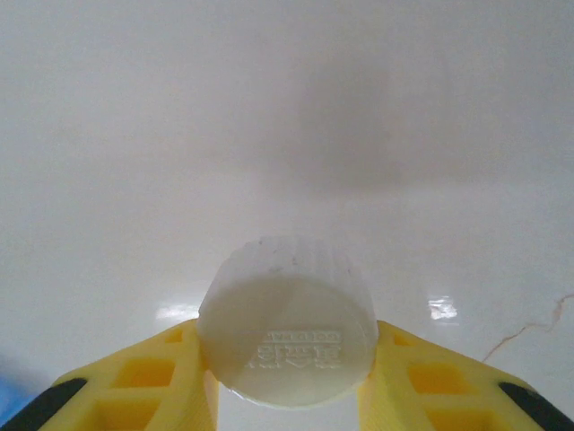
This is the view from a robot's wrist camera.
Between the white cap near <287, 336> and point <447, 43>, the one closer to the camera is the white cap near <287, 336>.
